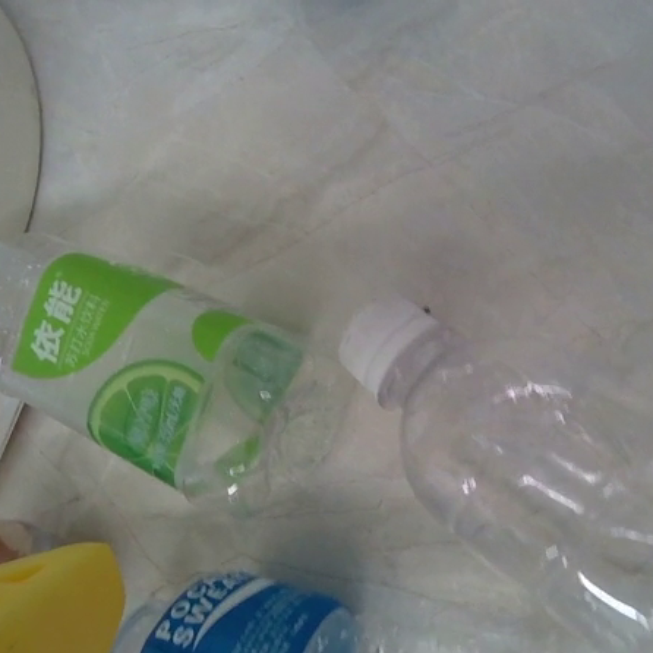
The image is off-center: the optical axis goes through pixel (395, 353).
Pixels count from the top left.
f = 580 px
- Where does the plastic bottle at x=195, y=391 lie, in centimetres, relative to the point between the gripper's closed fingertips? Use camera axes x right, y down, z forward.
= (-5.9, -2.4, 7.2)
- Assuming the axes x right, y down, z forward, what is the location of the blue label in centimetres relative to the camera?
= (-4.6, 8.0, 16.1)
